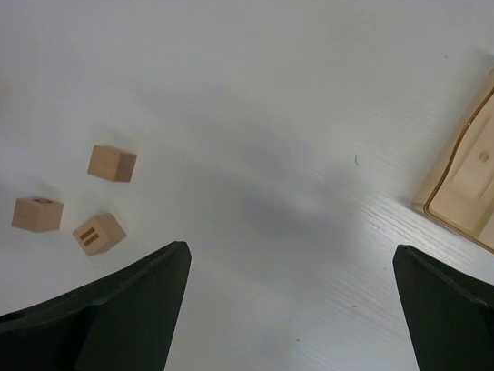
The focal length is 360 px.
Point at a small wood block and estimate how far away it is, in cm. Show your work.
Position in the image: (112, 164)
Opposite edges: (108, 180), (116, 148)
Size in the image = √((116 - 108)² + (180 - 148)²) = 33 px
True size ≈ 3.2 cm
Depth = focal length · true size / size in the image = 360 · 3.2 / 33 = 34.9 cm
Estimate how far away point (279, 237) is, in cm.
36.1
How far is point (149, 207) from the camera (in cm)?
37.4
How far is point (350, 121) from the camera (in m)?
0.351
